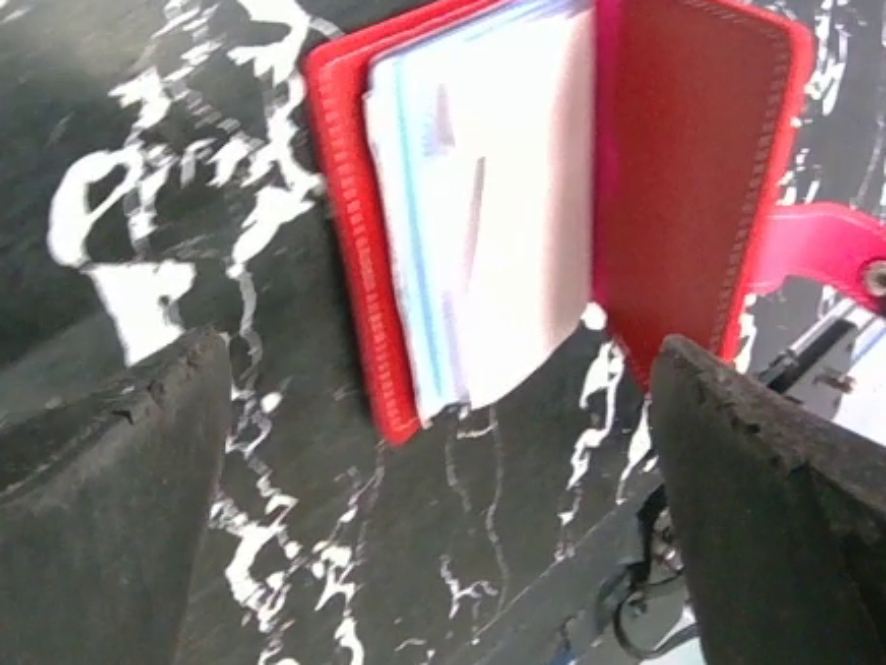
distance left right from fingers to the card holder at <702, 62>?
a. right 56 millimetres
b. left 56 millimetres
a

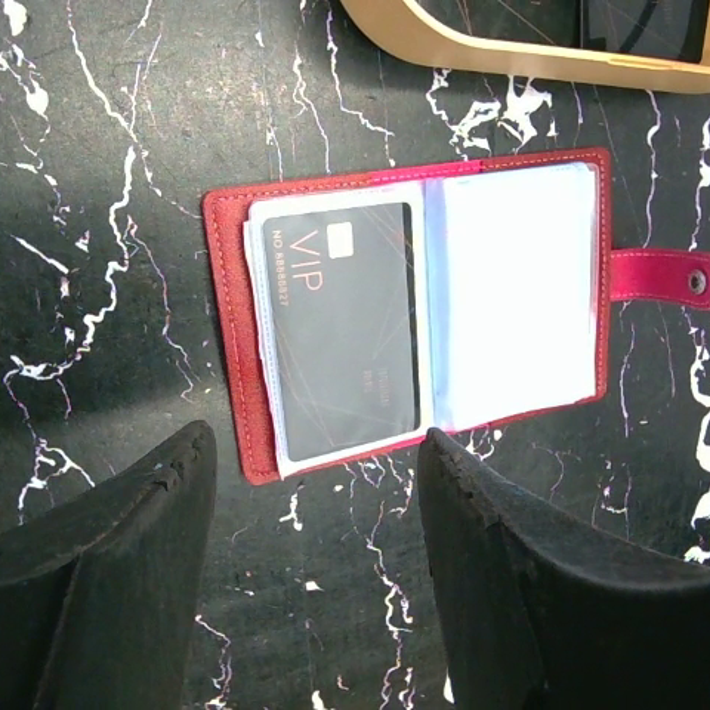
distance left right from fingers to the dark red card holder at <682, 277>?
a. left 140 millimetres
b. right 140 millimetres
b

